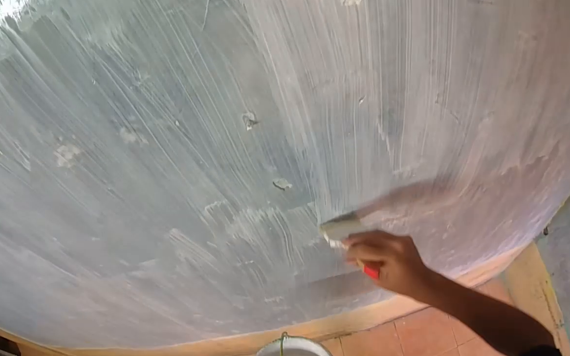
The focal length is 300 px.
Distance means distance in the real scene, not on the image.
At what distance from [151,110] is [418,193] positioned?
478mm

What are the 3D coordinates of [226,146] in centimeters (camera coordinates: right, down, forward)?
(-7.2, -4.0, 36.7)

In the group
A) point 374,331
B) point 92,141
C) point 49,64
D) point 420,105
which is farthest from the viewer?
point 374,331

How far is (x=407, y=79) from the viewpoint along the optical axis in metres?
0.338

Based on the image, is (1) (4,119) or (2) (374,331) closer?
(1) (4,119)

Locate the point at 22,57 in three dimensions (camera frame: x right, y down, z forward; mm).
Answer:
(-268, -131, 204)

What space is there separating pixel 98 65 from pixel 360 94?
11.64 inches

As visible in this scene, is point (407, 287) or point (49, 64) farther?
point (407, 287)

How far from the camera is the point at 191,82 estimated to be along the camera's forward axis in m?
0.290

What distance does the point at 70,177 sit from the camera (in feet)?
1.118

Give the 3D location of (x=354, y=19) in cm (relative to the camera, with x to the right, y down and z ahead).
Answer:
(7.4, -16.0, 27.1)

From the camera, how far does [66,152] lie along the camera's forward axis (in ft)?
1.018

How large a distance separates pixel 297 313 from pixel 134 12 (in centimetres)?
99.7

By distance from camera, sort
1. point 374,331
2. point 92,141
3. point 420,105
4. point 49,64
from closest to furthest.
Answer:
1. point 49,64
2. point 92,141
3. point 420,105
4. point 374,331

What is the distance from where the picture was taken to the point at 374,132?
39.6 cm

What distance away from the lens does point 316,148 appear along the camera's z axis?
40.0 centimetres

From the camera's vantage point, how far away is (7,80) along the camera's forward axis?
0.213 m

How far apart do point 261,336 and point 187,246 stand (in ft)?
2.666

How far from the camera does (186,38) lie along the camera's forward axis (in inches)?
10.01

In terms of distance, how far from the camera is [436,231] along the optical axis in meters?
0.684

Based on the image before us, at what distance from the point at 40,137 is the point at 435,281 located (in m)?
0.559

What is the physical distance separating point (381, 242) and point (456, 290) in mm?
136

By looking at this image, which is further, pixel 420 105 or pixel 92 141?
pixel 420 105
